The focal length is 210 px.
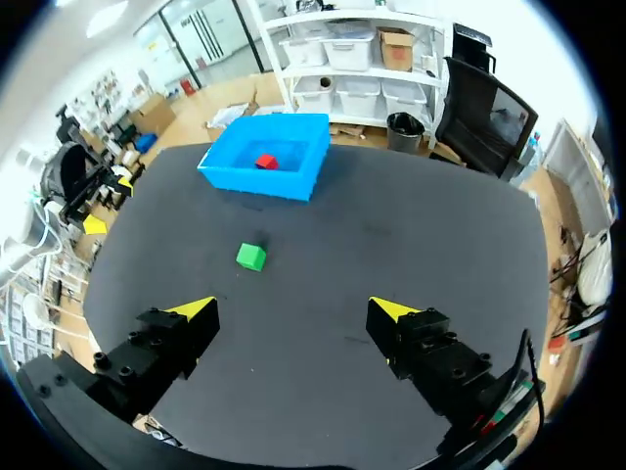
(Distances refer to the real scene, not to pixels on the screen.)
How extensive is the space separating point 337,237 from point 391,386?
0.231m

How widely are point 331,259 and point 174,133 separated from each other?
2810mm

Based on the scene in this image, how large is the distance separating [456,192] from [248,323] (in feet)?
1.339

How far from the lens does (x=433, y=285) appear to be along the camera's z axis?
0.238 meters

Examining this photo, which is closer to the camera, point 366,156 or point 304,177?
point 304,177

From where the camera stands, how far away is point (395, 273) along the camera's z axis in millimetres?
260

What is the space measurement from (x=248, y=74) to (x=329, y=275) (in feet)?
11.803

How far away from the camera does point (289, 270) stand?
29.7 cm

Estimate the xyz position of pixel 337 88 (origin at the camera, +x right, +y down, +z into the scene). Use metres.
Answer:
(0.259, -0.984, 1.199)

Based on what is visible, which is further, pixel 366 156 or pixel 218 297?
pixel 366 156

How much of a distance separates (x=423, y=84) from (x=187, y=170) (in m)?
1.613

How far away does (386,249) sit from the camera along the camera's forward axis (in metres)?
0.280

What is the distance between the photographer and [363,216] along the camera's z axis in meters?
0.312

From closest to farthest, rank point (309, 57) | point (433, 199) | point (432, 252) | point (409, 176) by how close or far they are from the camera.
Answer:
point (432, 252)
point (433, 199)
point (409, 176)
point (309, 57)

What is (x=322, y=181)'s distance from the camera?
0.360 metres

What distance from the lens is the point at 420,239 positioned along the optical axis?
273 millimetres

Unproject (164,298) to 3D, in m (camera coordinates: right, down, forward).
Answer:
(-0.260, 0.133, 0.317)

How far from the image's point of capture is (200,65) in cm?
253.2

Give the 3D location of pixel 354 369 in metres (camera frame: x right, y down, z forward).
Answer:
(0.068, 0.180, 0.213)

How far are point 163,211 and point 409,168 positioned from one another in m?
0.547

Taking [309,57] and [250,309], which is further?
[309,57]

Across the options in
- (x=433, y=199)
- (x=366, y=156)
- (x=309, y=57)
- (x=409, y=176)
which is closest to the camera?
(x=433, y=199)

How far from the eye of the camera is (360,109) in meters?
1.233
